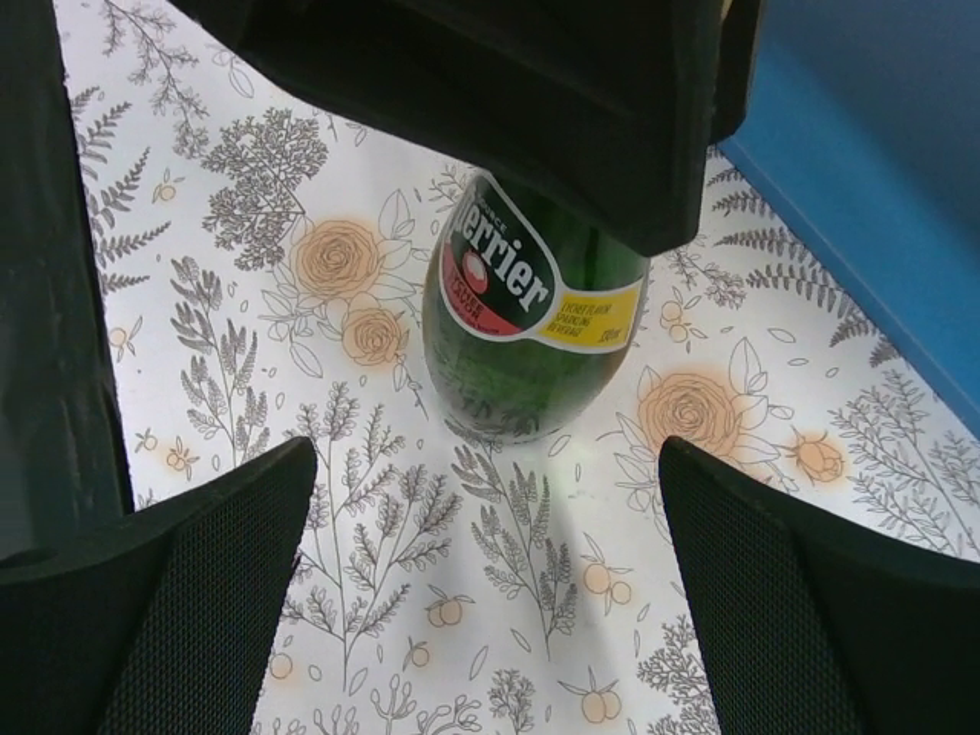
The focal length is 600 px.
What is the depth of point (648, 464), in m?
0.252
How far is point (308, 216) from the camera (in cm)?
28.1
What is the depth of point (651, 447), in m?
0.254
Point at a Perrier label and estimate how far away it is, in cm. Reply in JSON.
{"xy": [532, 294], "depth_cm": 13.9}
